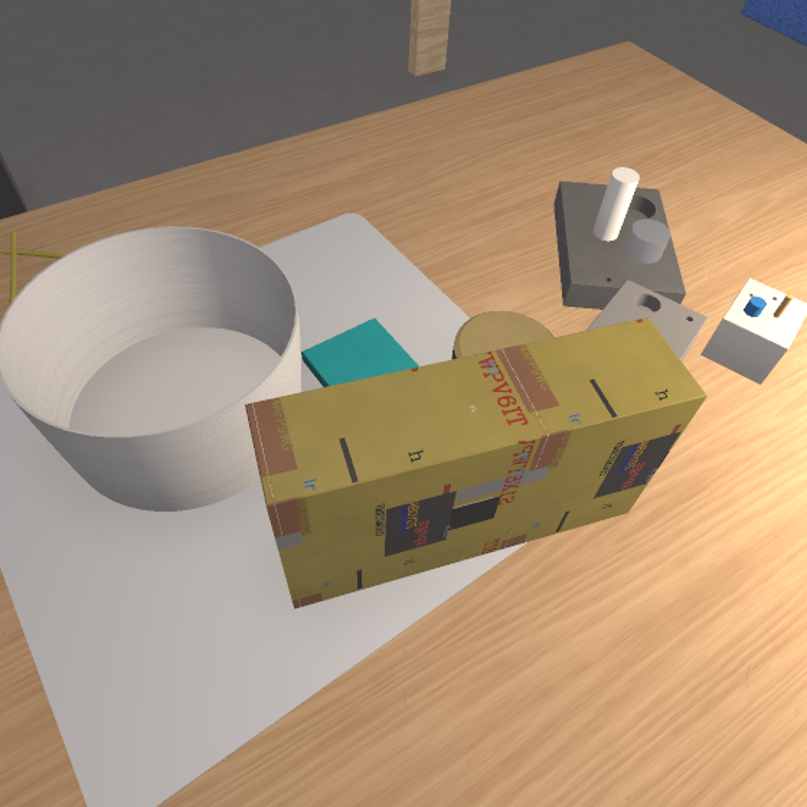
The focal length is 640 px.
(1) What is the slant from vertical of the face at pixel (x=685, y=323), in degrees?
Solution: About 87 degrees
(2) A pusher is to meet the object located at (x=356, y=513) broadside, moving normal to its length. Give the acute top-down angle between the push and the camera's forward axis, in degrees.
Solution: About 18 degrees
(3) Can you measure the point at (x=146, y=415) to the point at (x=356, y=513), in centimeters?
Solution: About 24.0 cm
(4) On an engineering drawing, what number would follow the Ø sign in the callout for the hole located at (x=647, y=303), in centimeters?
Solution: About 2.0 cm
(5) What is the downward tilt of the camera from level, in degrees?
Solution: About 53 degrees
